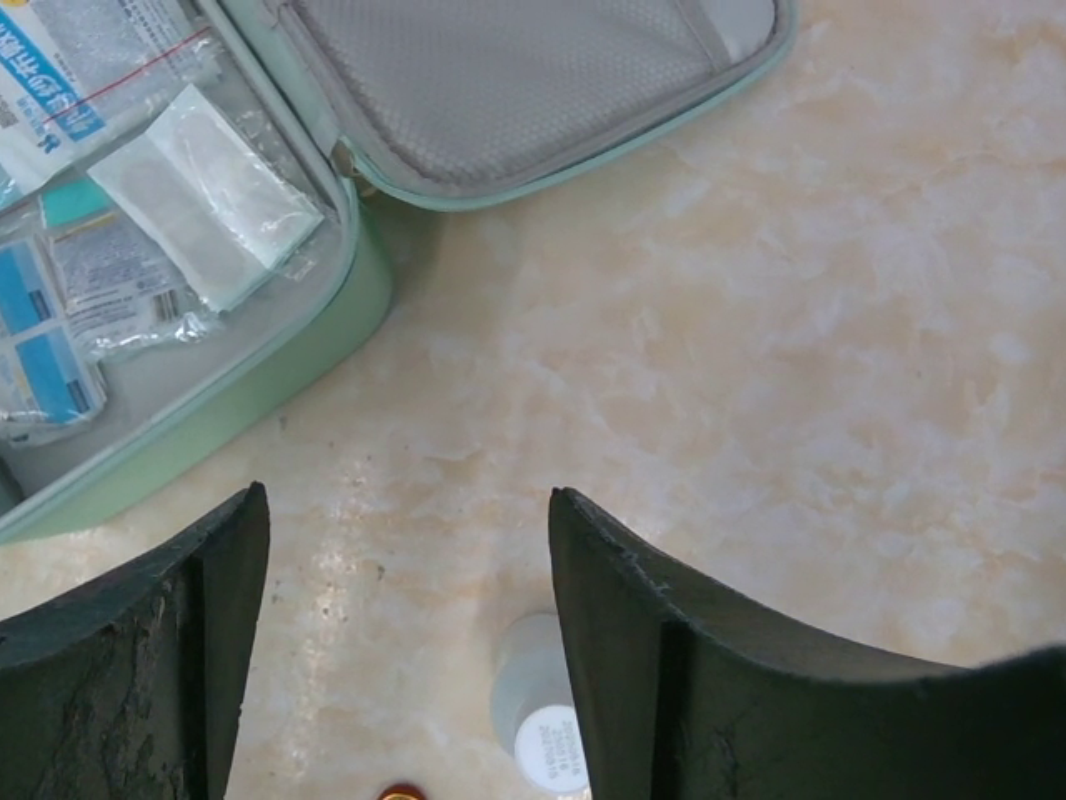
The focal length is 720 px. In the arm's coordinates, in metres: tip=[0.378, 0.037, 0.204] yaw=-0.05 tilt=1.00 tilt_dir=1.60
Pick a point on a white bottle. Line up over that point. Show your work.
White bottle: pixel (532, 699)
Going straight down, the gripper lands at: (458, 501)
Gap right in the picture: about 0.030 m
Gap up in the picture: about -0.065 m
Picture right, in the arm's axes = (cos(yaw), sin(yaw)) = (cos(-0.05), sin(-0.05)) = (0.999, -0.050)
Picture up, in the arm's axes = (-sin(yaw), cos(yaw)) = (0.050, 0.999)
Move = gap right * picture right + gap up * picture up = 0.030 * (0.999, -0.050) + (-0.065) * (0.050, 0.999) = (0.027, -0.066) m
Goal = tip + move = (0.378, 0.037) + (0.027, -0.066) = (0.405, -0.029) m
Distance to move = sqrt(0.027^2 + (-0.066)^2) = 0.071 m
Lined up before moving (within 0.02 m)? 0.071 >= 0.02, so no
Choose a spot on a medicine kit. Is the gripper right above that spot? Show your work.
Medicine kit: pixel (50, 249)
Going straight down, the gripper lands at: (458, 501)
Gap right in the picture: about -0.198 m
Gap up in the picture: about 0.119 m
Picture right, in the arm's axes = (cos(yaw), sin(yaw)) = (cos(-0.05), sin(-0.05)) = (0.999, -0.050)
Picture up, in the arm's axes = (-sin(yaw), cos(yaw)) = (0.050, 0.999)
Move = gap right * picture right + gap up * picture up = -0.198 * (0.999, -0.050) + 0.119 * (0.050, 0.999) = (-0.192, 0.129) m
Goal = tip + move = (0.378, 0.037) + (-0.192, 0.129) = (0.186, 0.166) m
Distance to move = sqrt((-0.192)^2 + 0.129^2) = 0.231 m
Lined up (within 0.02 m)? 0.231 >= 0.02, so no
